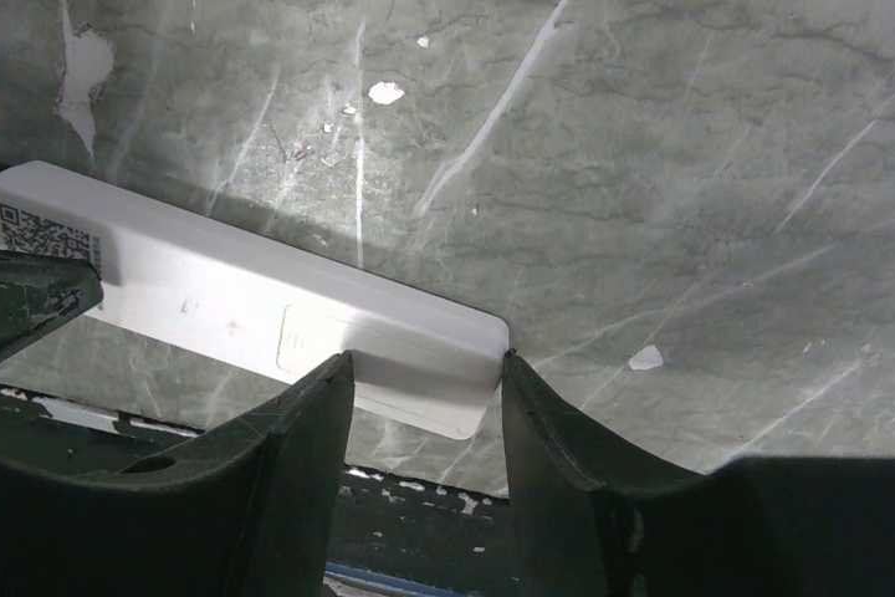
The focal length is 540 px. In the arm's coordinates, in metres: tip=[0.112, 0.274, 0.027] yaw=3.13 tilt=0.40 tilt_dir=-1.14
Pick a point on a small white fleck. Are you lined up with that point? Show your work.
Small white fleck: at (385, 92)
Spot straight below the gripper: (424, 363)
Gap right in the picture ≈ -0.013 m
Gap up in the picture ≈ 0.068 m
Picture right, in the arm's axes = (cos(yaw), sin(yaw)) = (cos(3.13), sin(3.13)) = (-1.000, 0.012)
Picture up, in the arm's axes = (-sin(yaw), cos(yaw)) = (-0.012, -1.000)
Move = gap right × picture right + gap up × picture up = -0.013 × (-1.000, 0.012) + 0.068 × (-0.012, -1.000) = (0.012, -0.068) m
Goal = tip + move = (0.112, 0.274) + (0.012, -0.068) = (0.124, 0.206) m
Distance to move = √(0.012² + (-0.068)²) = 0.069 m
Lined up (within 0.02 m)? 0.069 ≥ 0.02, so no
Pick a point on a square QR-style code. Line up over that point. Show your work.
Square QR-style code: at (34, 235)
Spot straight below the gripper: (424, 363)
Gap right in the picture ≈ -0.105 m
Gap up in the picture ≈ 0.034 m
Picture right, in the arm's axes = (cos(yaw), sin(yaw)) = (cos(3.13), sin(3.13)) = (-1.000, 0.012)
Picture up, in the arm's axes = (-sin(yaw), cos(yaw)) = (-0.012, -1.000)
Move = gap right × picture right + gap up × picture up = -0.105 × (-1.000, 0.012) + 0.034 × (-0.012, -1.000) = (0.105, -0.035) m
Goal = tip + move = (0.112, 0.274) + (0.105, -0.035) = (0.217, 0.239) m
Distance to move = √(0.105² + (-0.035)²) = 0.111 m
Lined up before the move (within 0.02 m)? 0.111 ≥ 0.02, so no
